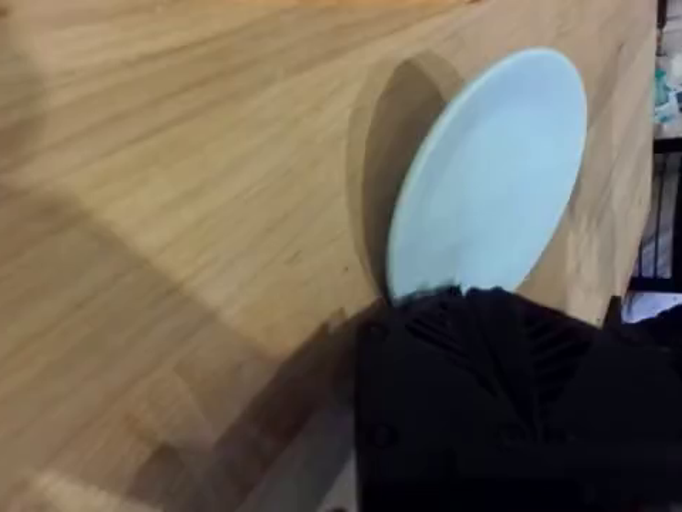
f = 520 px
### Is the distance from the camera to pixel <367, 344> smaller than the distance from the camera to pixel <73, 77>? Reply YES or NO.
NO

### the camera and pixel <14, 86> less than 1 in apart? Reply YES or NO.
NO

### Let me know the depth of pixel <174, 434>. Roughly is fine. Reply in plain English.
Estimated at 4 in.

